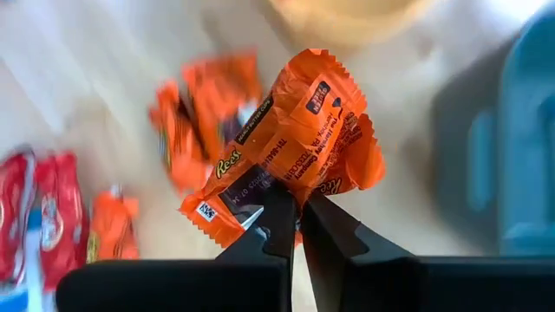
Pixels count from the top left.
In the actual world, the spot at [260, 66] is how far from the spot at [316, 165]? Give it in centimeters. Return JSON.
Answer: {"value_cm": 13.2}
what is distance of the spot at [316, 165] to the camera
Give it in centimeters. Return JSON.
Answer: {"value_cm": 8.8}
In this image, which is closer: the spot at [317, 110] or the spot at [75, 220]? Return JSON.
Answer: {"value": "spot at [317, 110]"}
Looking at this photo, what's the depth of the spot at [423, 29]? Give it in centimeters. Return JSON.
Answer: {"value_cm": 20.1}
